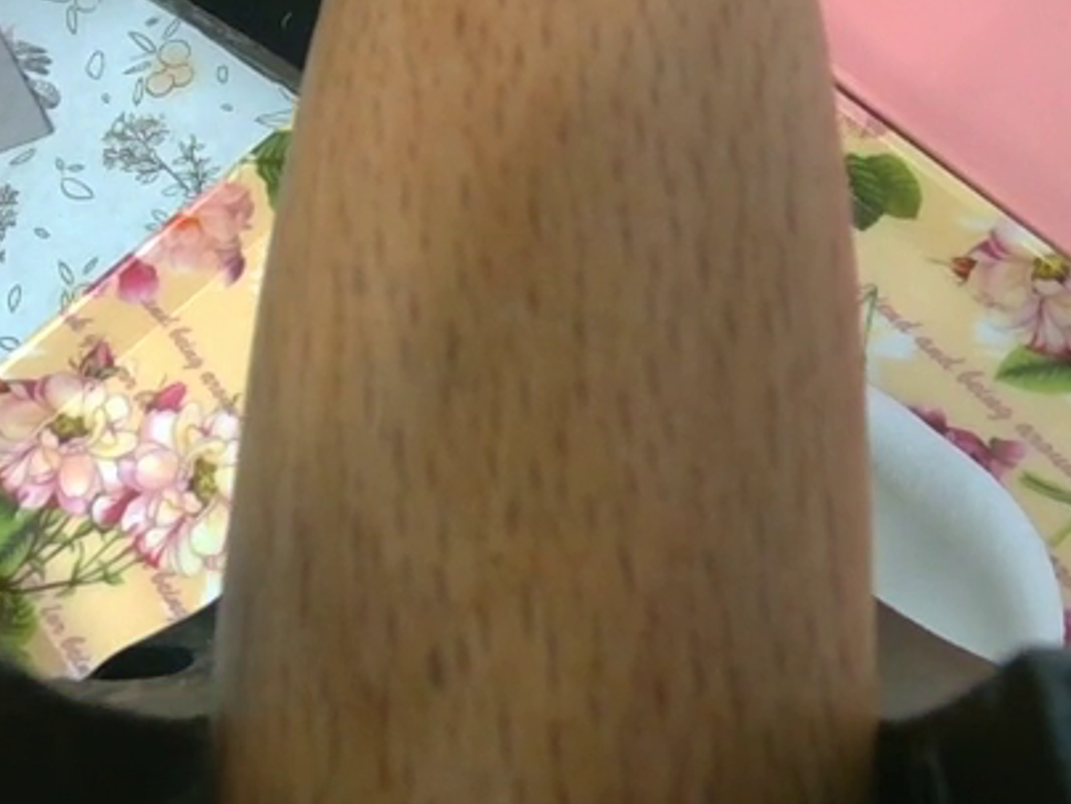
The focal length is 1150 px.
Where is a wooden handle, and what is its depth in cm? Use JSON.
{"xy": [550, 715], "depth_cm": 5.0}
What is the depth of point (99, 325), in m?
0.26
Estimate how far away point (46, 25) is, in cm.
32.0
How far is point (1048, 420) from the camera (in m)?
0.23
